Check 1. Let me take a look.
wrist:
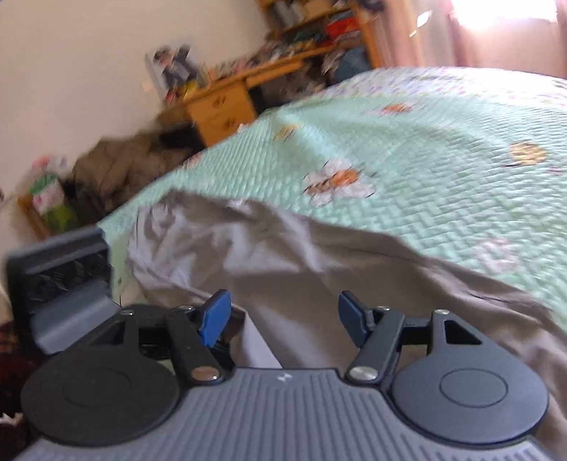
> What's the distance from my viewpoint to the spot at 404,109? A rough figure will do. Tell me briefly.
Somewhere near 62 centimeters.
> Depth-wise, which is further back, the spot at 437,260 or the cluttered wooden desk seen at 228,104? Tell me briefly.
The cluttered wooden desk seen at 228,104, I'd say.
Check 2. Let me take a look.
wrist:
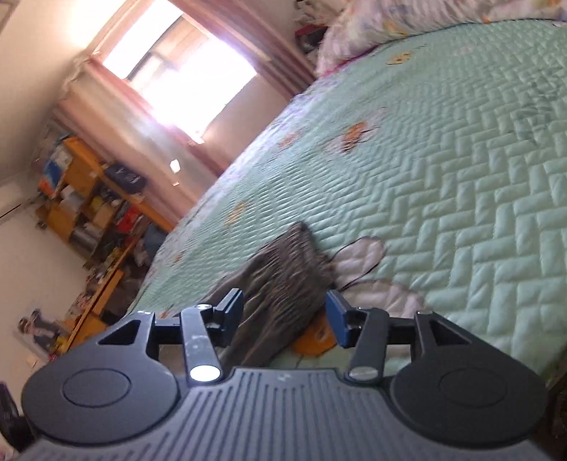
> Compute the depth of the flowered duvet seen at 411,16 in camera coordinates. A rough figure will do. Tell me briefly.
It's about 49 centimeters away.
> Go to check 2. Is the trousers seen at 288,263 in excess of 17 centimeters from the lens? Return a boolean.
true
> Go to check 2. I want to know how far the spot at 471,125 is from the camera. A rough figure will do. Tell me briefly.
Maybe 20 centimeters.
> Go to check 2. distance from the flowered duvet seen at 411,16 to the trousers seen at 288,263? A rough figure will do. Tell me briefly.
It comes to 73 centimeters.
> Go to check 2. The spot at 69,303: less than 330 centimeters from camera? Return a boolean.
true
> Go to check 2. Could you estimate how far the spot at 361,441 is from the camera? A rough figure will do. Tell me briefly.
That's 4 centimeters.
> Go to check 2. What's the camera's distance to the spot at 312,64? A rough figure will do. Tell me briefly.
The spot at 312,64 sits about 213 centimeters away.
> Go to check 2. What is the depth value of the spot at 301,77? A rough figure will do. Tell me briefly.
I'd estimate 225 centimeters.
